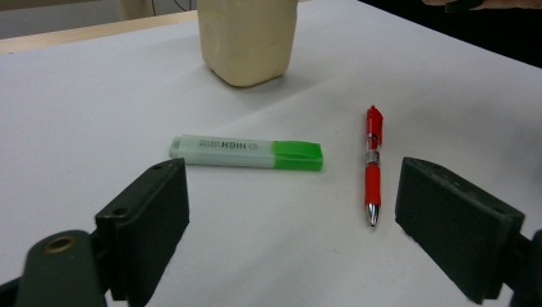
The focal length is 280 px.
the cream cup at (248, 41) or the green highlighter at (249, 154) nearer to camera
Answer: The green highlighter
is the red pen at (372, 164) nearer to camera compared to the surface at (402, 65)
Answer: Yes
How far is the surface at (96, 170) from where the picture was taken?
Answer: About 8.2 inches
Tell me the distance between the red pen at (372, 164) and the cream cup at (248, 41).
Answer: About 6.2 inches
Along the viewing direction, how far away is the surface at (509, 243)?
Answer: About 2.5 inches
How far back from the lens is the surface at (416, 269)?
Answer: About 7.0 inches
